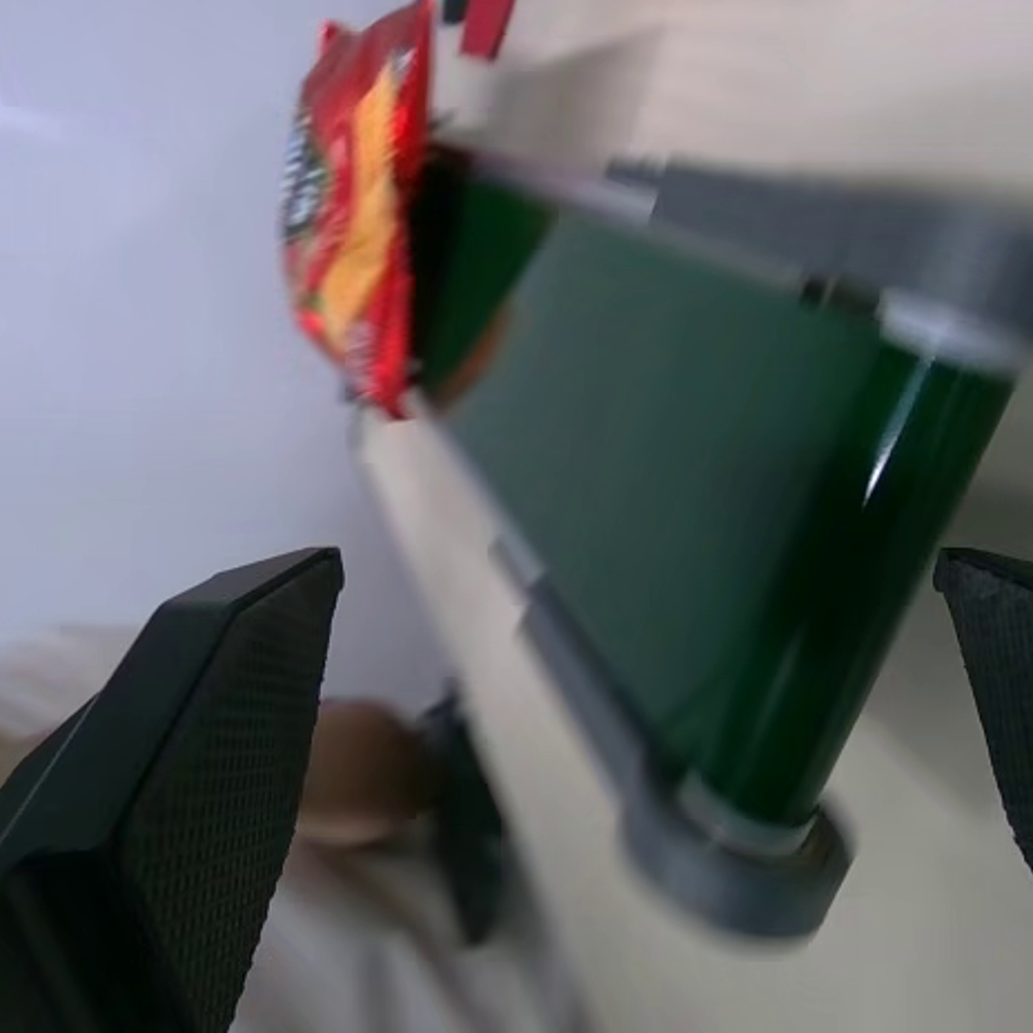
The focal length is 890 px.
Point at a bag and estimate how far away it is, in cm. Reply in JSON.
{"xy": [355, 185], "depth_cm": 33.7}
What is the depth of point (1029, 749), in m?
0.08
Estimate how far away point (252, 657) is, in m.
0.08
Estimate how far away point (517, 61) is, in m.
0.49
